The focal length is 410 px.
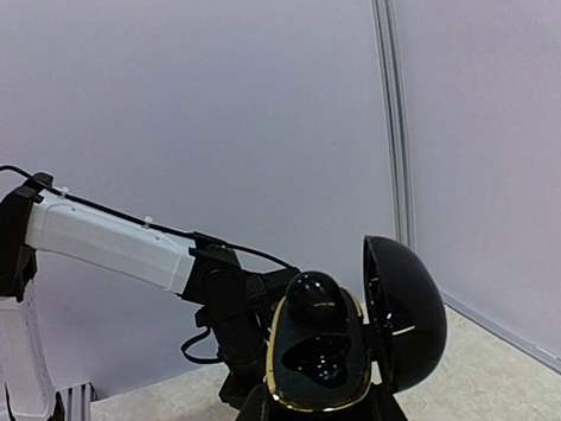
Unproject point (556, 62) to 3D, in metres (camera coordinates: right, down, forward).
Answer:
(0.366, -0.197, 0.425)

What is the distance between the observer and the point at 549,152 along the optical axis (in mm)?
480

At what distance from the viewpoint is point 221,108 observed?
26.13 inches

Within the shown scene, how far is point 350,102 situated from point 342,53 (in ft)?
0.32

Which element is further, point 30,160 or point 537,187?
point 30,160

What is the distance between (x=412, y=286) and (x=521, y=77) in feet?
1.79

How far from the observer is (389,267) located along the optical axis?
0.10 metres

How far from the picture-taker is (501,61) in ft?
1.68

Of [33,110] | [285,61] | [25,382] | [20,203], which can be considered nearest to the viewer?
[20,203]

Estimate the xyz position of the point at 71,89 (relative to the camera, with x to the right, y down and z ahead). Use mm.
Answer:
(-332, -185, 562)

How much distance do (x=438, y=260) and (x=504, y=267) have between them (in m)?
0.19

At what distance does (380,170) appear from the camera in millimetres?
820

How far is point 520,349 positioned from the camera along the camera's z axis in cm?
58.3

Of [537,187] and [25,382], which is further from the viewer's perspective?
[537,187]

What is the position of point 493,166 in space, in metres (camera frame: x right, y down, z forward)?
(0.345, -0.070, 0.591)

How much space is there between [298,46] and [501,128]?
0.38 m

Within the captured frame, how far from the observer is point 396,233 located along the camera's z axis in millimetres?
876

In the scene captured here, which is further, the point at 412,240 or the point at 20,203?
the point at 412,240

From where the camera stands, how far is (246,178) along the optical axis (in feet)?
2.34

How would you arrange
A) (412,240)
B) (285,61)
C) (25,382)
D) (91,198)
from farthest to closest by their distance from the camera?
(412,240) → (285,61) → (91,198) → (25,382)

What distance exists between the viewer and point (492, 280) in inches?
25.86

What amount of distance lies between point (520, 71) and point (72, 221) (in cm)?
60.4

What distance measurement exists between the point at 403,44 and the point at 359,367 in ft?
2.45
